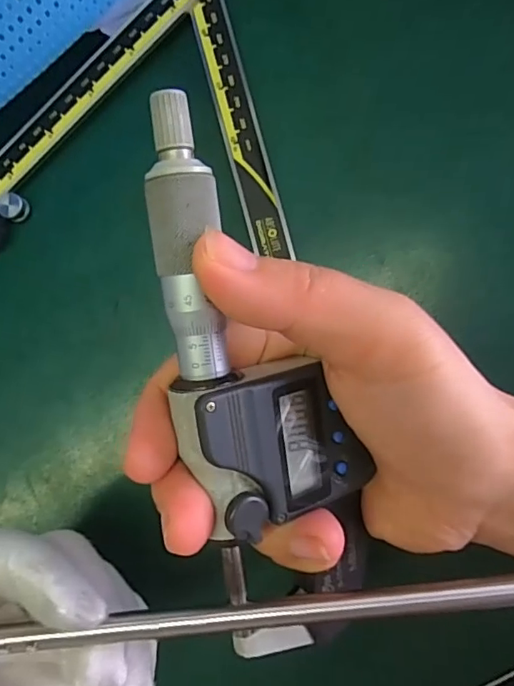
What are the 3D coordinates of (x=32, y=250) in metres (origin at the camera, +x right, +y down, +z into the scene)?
(-0.105, -0.043, 0.245)

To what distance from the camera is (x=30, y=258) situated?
245 millimetres

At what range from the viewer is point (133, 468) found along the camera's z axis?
0.453ft

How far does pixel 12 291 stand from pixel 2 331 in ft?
0.06

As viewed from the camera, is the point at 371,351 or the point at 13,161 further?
the point at 13,161

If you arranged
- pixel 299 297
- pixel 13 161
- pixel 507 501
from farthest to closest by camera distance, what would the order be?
pixel 13 161 → pixel 507 501 → pixel 299 297

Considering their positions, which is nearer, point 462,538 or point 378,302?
point 378,302

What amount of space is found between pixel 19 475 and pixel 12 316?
72 mm

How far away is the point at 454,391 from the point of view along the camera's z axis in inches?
5.10

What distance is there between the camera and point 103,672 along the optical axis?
0.15 metres

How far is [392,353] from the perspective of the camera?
0.13m

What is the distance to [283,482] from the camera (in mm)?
144

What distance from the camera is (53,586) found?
148 mm

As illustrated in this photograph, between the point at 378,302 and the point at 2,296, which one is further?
the point at 2,296

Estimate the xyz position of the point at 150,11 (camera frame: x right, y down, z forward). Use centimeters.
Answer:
(-4.7, -14.6, 23.2)

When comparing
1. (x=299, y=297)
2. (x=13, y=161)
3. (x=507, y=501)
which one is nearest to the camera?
(x=299, y=297)

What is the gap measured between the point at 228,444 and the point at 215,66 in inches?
7.01

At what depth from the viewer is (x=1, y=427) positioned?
238mm

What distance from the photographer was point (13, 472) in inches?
9.31

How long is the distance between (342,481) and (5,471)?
161mm

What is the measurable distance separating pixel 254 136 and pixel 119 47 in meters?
0.07

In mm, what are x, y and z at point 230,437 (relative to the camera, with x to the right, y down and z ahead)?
(-7, 24, 133)
